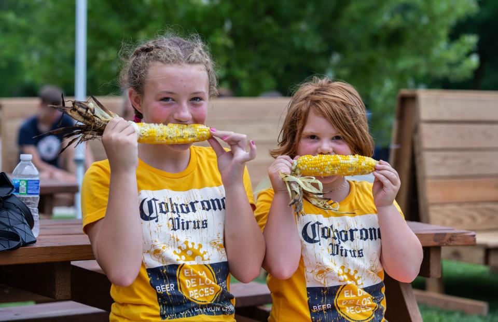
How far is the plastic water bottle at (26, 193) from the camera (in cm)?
263.7
